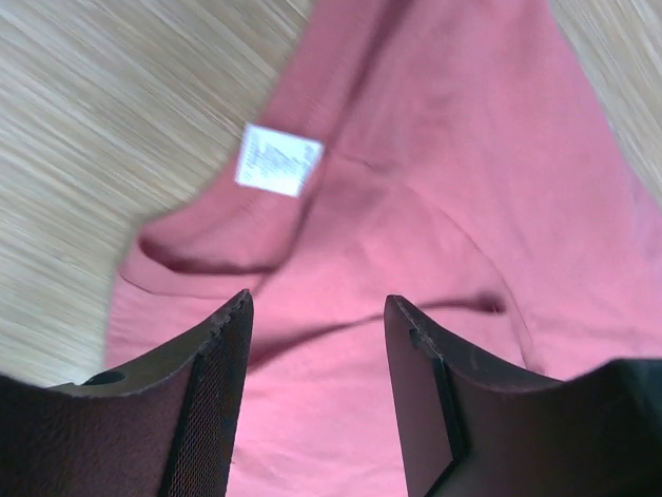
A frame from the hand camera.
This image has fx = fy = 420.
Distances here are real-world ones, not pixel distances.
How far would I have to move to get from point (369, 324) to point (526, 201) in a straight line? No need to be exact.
approximately 0.11 m
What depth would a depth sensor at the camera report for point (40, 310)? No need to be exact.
approximately 0.21 m
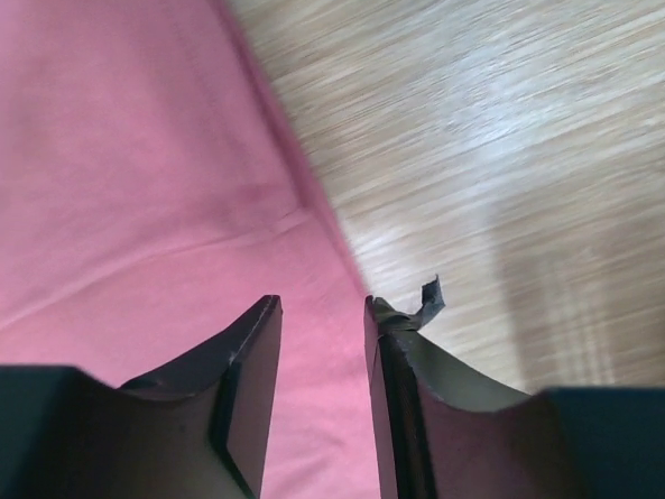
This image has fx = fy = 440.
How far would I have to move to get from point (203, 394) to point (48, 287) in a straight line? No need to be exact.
approximately 0.16 m
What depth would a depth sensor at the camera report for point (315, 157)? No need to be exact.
approximately 0.16 m
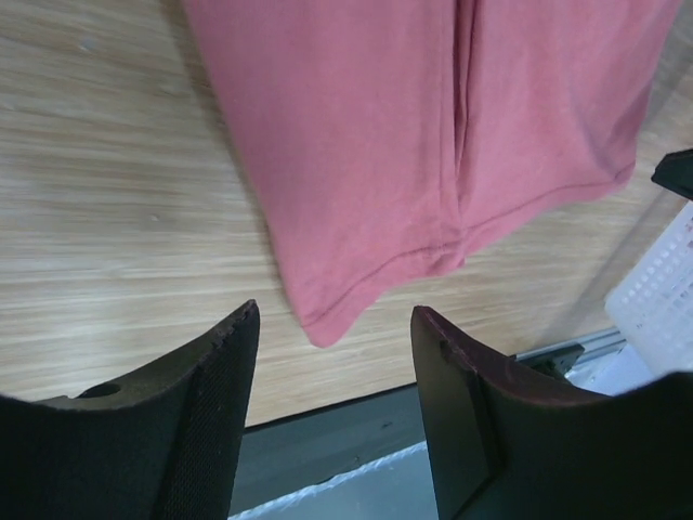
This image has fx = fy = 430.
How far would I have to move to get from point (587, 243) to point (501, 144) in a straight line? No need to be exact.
approximately 0.20 m
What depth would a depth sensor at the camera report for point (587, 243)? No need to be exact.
approximately 0.37 m
